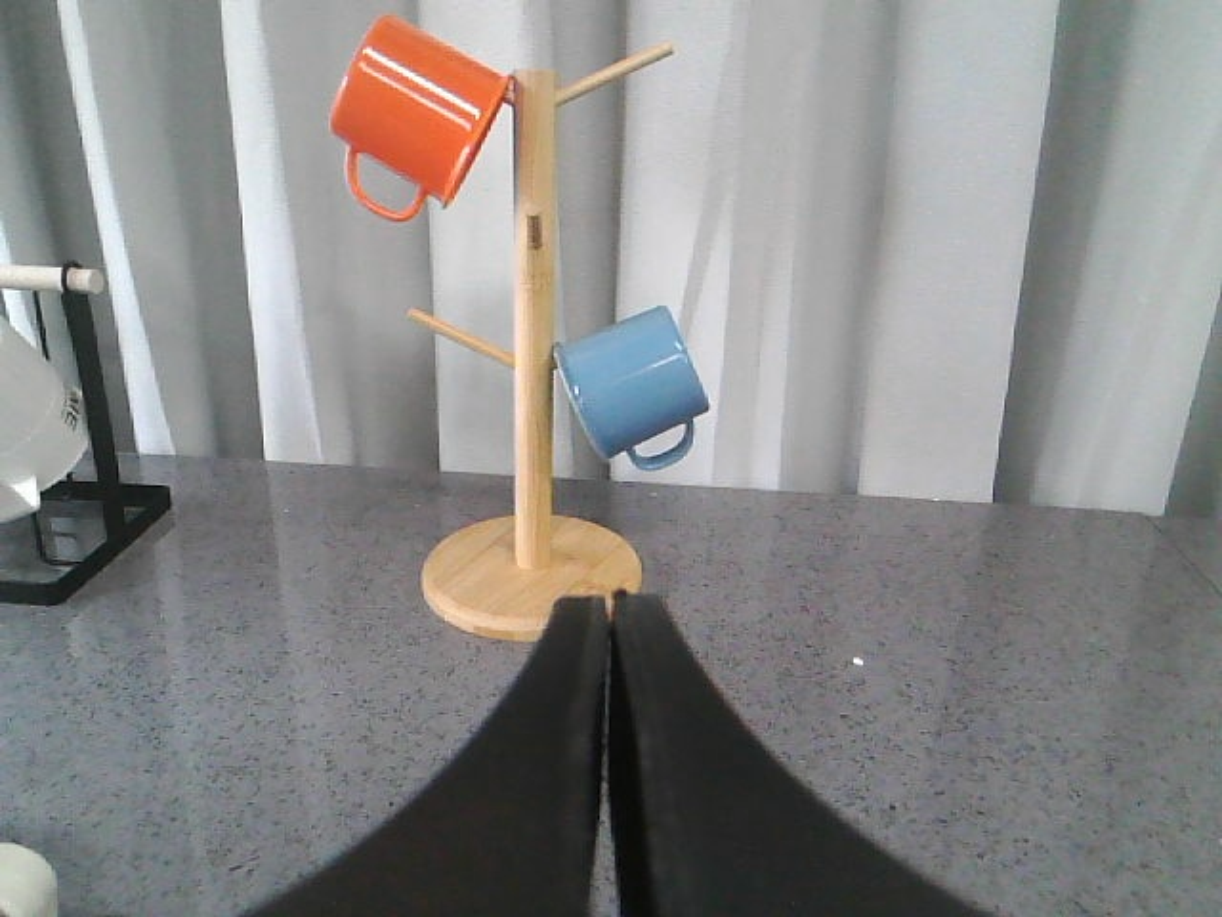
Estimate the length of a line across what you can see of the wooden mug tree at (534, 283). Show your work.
Physical size ≈ 29.2 cm
Endpoints: (514, 639), (546, 70)
Apparent size = √((546 − 514)² + (639 − 70)²) = 570 px
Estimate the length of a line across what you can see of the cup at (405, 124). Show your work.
Physical size ≈ 6.8 cm
Endpoints: (338, 91), (473, 159)
Apparent size = √((473 − 338)² + (159 − 91)²) = 151 px
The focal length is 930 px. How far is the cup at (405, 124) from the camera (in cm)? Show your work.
Depth = focal length × physical size / apparent size = 930 × 6.8 / 151 = 41.9 cm
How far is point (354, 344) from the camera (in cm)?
70.3
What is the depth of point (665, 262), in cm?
63.9
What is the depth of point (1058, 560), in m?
0.607
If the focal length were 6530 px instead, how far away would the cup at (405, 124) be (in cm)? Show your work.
Depth = focal length × physical size / apparent size = 6530 × 6.8 / 151 = 294.1 cm
